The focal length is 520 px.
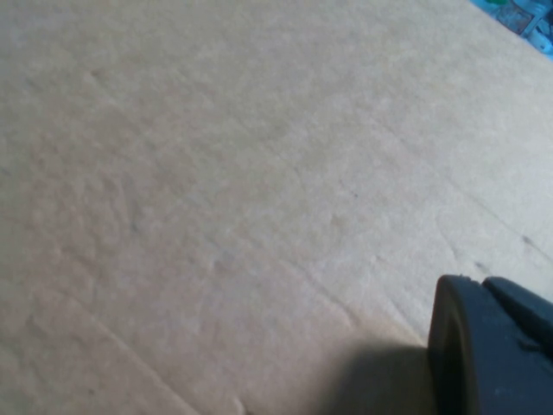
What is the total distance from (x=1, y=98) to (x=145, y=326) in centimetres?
11.2

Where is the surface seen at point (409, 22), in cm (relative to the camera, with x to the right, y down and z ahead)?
(8.7, -12.6, 35.2)

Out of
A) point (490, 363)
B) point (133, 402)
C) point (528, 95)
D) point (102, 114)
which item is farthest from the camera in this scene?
point (528, 95)

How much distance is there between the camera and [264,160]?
235 mm

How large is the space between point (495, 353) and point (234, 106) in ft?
0.614

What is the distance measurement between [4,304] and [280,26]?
210mm

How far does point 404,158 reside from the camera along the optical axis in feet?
0.875

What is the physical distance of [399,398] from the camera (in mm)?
187

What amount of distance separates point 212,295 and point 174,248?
23mm

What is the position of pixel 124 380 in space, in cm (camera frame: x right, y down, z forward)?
(-4.7, 5.1, 16.1)

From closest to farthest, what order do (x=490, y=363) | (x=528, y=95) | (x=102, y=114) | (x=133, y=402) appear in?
(x=490, y=363) < (x=133, y=402) < (x=102, y=114) < (x=528, y=95)

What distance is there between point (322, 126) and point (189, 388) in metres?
0.146

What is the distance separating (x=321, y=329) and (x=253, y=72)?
0.460ft

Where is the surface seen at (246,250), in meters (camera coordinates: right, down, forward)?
(-0.012, 0.015, 0.204)

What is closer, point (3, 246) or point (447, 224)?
point (3, 246)

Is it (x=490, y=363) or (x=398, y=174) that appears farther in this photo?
(x=398, y=174)

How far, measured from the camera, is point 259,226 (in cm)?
21.2

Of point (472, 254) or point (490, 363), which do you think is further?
point (472, 254)

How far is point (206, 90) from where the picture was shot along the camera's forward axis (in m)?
0.249

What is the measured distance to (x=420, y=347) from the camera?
0.203 m

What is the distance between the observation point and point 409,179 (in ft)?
0.848

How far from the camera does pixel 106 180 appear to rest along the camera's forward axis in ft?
0.662

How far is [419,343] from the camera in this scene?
0.669ft
